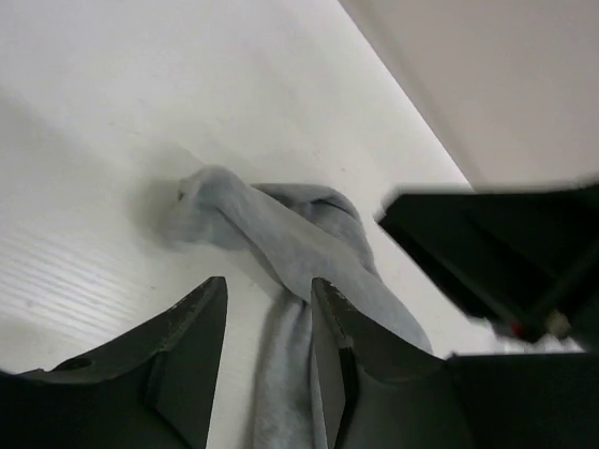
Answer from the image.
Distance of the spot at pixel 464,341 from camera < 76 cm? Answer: Yes.
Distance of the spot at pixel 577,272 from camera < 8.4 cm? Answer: No.
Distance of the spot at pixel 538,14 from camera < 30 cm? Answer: No.
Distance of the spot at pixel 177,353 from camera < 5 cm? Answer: No.
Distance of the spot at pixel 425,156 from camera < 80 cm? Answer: Yes.
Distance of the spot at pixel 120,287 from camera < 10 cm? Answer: No.
